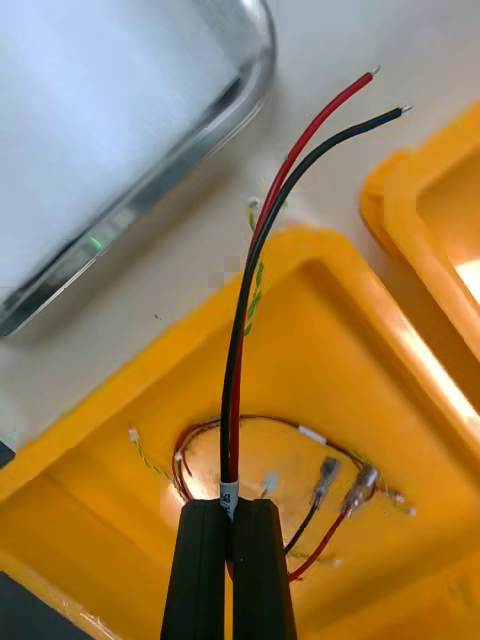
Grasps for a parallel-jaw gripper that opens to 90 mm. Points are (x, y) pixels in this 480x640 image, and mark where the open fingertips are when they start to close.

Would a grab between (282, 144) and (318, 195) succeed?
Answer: No

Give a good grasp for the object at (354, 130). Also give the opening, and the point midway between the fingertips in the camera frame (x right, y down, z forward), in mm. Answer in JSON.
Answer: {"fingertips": [[322, 110], [358, 163]], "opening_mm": 32, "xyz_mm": [56, -93, 200]}

